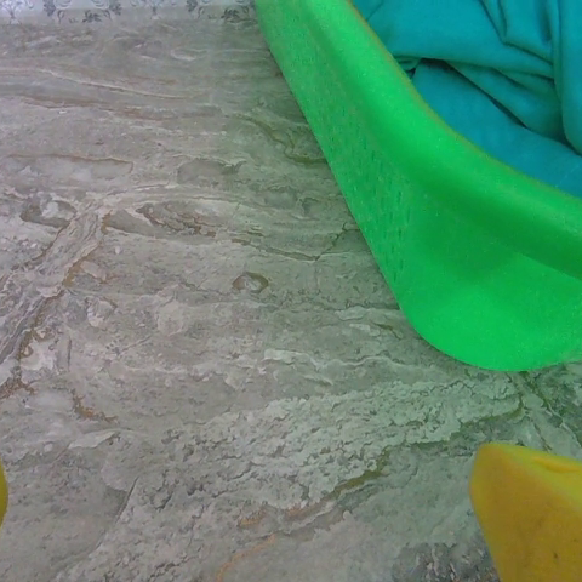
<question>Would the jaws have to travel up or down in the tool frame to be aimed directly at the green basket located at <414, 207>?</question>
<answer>up</answer>
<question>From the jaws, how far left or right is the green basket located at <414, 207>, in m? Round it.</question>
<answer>0.05 right</answer>
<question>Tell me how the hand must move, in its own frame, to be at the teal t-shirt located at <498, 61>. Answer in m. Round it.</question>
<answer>0.12 right / 0.08 up / 0.17 forward</answer>
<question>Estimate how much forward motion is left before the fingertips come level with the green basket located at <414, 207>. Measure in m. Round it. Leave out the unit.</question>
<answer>0.06</answer>
